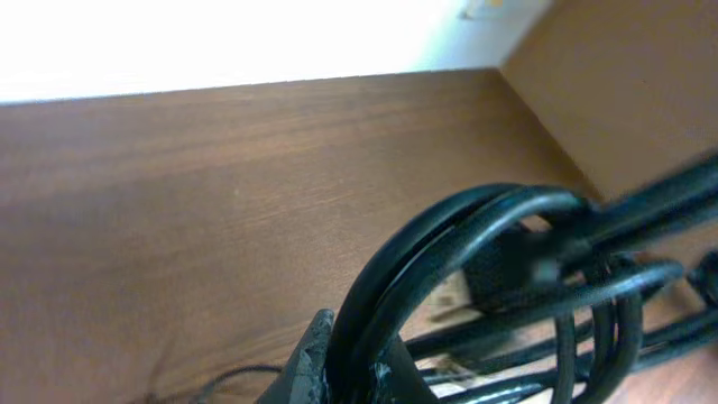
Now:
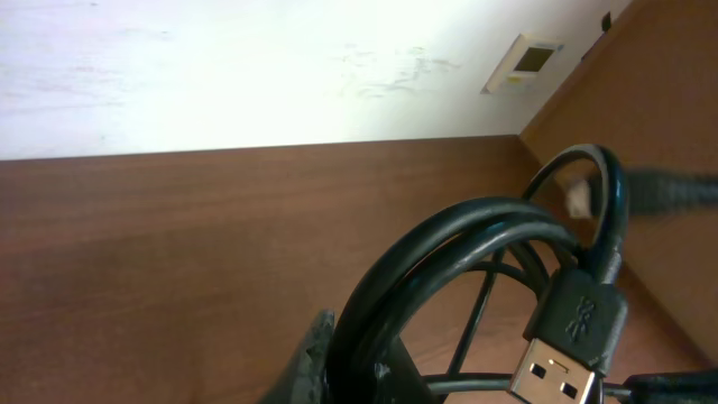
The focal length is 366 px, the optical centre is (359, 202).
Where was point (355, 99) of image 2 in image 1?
[318, 26]
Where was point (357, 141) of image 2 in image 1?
[324, 77]
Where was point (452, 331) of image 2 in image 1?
hidden
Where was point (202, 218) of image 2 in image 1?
[152, 169]
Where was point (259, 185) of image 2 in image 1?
[216, 129]
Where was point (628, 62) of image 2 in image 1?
out of view
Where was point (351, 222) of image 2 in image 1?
[321, 166]
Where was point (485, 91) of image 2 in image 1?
[463, 15]
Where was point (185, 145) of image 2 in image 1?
[124, 85]
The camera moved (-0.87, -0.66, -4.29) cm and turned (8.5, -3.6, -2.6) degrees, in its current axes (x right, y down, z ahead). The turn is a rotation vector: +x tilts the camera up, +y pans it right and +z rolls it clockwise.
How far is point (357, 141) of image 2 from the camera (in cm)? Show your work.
Same point in image 1: (324, 77)
Lens distortion: small
Corrected for the turn = (324, 77) rotated by (-8.5, 3.6, 2.6) degrees = (352, 135)
Shift in y = 135 - 141 = -6 px, too small to triangulate
Estimated depth ≈ 73.6 cm
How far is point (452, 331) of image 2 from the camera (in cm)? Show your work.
Same point in image 1: hidden, so can't triangulate
Estimated depth ≈ 53.7 cm
